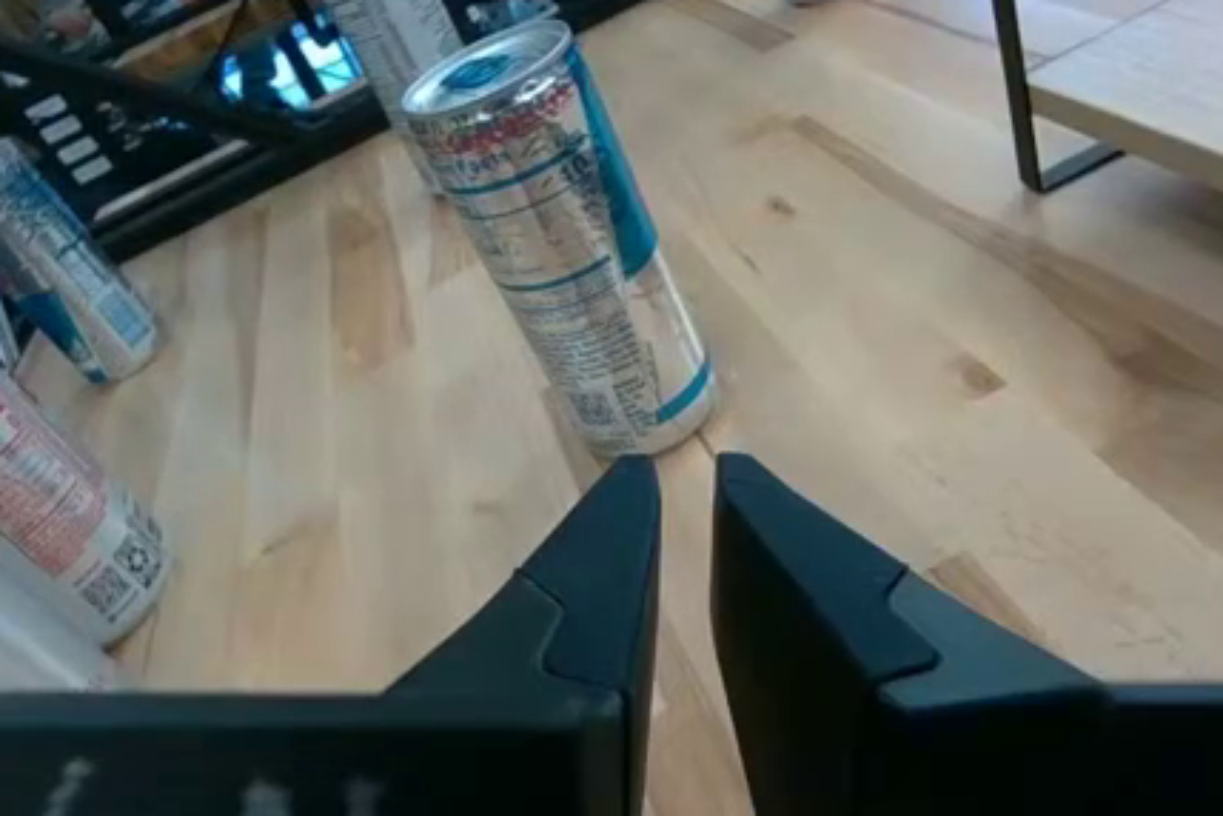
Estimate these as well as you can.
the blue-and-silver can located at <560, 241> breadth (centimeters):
5.1
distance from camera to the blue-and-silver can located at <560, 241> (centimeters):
26.4
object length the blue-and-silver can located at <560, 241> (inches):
5.3
